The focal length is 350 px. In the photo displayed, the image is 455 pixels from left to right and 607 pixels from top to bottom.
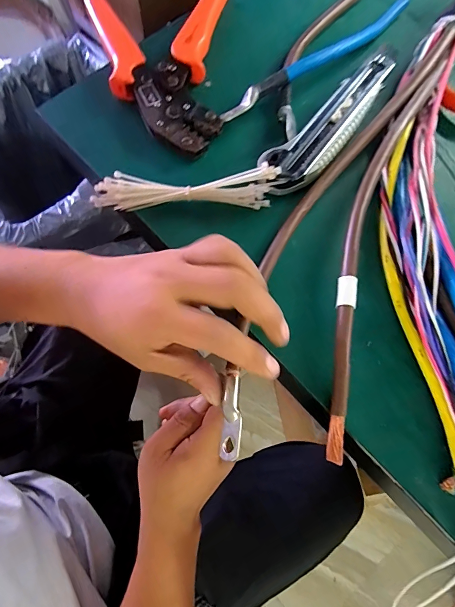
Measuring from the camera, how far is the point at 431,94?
11.32 inches

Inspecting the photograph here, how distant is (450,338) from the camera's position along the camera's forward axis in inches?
8.80

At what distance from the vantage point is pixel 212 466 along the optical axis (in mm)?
247

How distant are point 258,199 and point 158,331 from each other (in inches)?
5.42

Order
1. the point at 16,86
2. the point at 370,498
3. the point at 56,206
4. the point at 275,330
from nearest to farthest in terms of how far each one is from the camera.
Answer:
1. the point at 275,330
2. the point at 370,498
3. the point at 56,206
4. the point at 16,86

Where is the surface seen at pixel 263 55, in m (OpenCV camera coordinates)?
(0.031, -0.219, 0.335)

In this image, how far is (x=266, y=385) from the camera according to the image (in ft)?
3.353

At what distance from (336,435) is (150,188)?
0.215 m

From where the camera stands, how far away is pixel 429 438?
0.218 metres

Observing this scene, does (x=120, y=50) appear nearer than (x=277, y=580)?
Yes

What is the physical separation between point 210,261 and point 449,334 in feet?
0.510

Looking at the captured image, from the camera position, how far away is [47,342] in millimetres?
473

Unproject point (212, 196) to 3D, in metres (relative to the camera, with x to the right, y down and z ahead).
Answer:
(-0.013, -0.078, 0.267)

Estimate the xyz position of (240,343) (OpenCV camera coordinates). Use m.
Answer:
(0.007, 0.023, 0.189)

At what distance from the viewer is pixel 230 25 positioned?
0.348 m

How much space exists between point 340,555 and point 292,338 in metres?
0.945

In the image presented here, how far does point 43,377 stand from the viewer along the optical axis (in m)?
0.445

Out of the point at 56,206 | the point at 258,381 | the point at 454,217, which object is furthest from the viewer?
the point at 258,381

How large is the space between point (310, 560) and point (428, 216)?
0.439 metres

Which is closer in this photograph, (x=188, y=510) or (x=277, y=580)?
(x=188, y=510)

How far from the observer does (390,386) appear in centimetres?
23.1

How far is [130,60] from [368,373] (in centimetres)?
30.7

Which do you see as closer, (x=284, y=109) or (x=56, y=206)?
(x=284, y=109)
